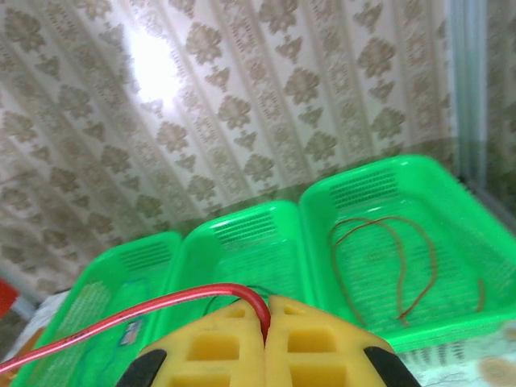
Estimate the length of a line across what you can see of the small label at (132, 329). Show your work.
Actual size ≈ 4.8 cm
Edges: (127, 344), (135, 321)
Apparent size = √((135 − 127)² + (344 − 321)²) = 24 px
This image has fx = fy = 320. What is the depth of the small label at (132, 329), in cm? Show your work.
Distance = focal length × actual size / apparent size = 320 × 4.8 / 24 = 64.0 cm
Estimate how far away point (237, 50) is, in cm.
56.3
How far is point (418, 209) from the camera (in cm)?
62.6
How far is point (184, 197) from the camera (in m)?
0.73
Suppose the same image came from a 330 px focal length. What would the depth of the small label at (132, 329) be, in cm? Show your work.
Distance = focal length × actual size / apparent size = 330 × 4.8 / 24 = 66.0 cm
